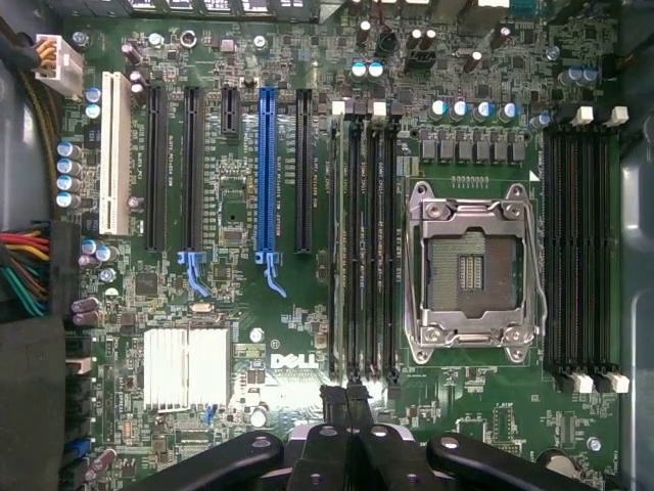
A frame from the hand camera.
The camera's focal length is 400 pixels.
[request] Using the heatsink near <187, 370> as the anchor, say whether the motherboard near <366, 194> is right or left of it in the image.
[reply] right
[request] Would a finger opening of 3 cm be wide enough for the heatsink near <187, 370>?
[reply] no
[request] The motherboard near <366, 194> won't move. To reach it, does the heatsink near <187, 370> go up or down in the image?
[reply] up
